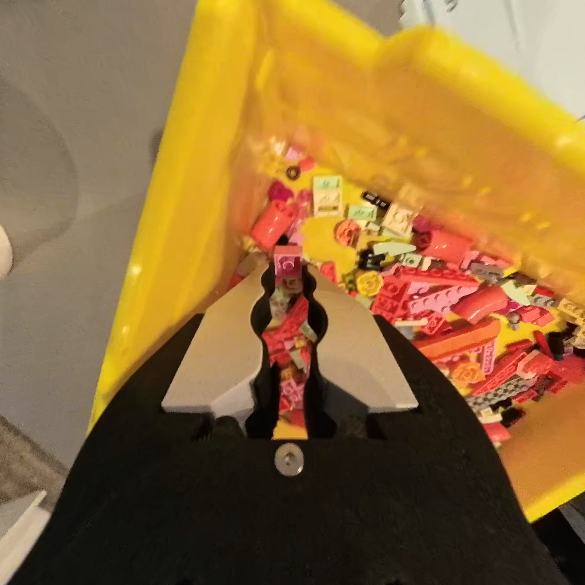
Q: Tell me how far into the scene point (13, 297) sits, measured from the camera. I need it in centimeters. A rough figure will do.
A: 18
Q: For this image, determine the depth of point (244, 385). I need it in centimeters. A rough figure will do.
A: 7
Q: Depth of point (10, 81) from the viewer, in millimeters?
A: 127
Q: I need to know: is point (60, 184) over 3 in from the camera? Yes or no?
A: yes
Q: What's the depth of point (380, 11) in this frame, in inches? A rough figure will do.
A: 5
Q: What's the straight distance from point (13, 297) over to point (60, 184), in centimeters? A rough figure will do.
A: 10
